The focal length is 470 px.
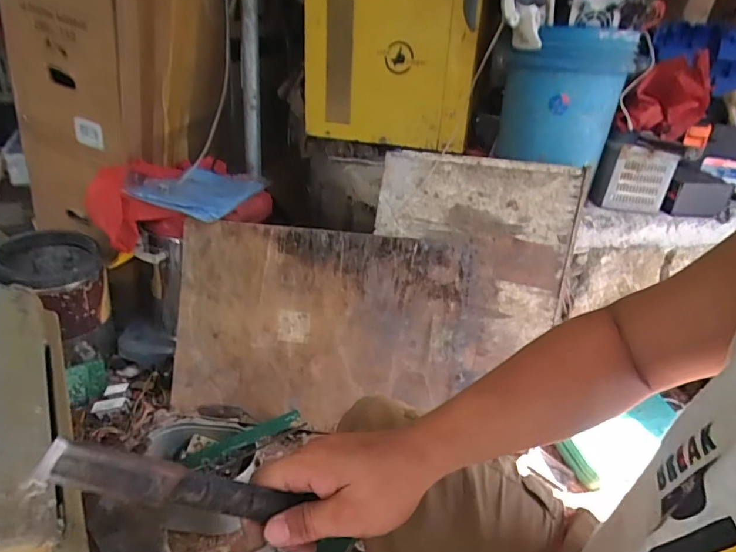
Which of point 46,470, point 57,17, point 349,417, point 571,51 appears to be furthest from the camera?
point 57,17

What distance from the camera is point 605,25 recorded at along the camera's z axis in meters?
0.99

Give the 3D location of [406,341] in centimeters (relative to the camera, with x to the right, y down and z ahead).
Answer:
(9.2, 15.9, 113.8)

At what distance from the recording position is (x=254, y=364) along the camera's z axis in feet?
3.82

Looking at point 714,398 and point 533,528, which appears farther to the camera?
point 533,528

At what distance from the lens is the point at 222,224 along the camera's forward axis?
45.35 inches

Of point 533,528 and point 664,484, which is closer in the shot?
point 664,484

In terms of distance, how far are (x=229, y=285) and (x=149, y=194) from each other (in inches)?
11.53

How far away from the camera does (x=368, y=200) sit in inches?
53.94

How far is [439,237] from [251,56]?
2.812ft

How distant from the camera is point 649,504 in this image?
26.9 cm

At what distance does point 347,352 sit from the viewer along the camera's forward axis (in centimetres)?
114.8

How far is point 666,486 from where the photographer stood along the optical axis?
25.7 centimetres

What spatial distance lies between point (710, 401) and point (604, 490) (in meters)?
1.01

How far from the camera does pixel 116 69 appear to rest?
1.18 meters

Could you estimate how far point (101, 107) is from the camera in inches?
49.35

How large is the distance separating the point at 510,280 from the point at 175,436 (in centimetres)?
80.9

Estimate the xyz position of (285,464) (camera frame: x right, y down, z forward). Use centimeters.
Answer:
(-5.5, 12.4, 31.0)

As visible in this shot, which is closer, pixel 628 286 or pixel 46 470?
pixel 46 470

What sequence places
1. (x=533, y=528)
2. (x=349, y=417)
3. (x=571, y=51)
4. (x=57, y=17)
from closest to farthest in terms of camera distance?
(x=533, y=528) < (x=349, y=417) < (x=571, y=51) < (x=57, y=17)

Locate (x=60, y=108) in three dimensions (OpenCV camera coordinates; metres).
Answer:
(-0.831, -0.452, 1.273)

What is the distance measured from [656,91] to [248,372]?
119.7 centimetres

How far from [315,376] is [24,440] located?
0.83 metres
